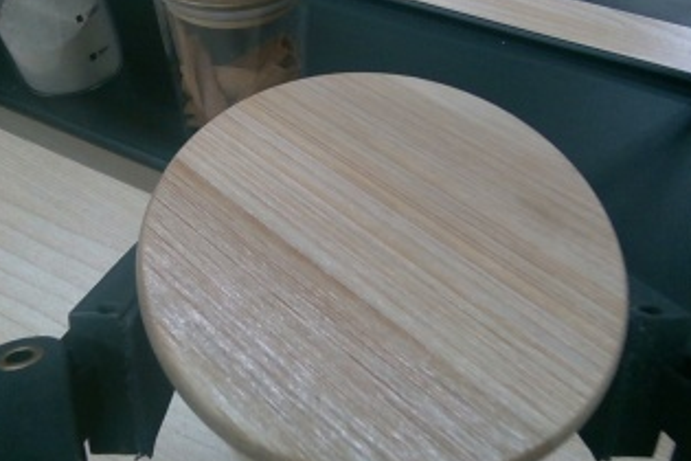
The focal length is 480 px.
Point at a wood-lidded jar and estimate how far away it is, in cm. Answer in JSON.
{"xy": [382, 264], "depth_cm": 6.9}
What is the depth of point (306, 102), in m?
0.088
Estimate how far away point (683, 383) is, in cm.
6.6
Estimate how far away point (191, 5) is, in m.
0.163
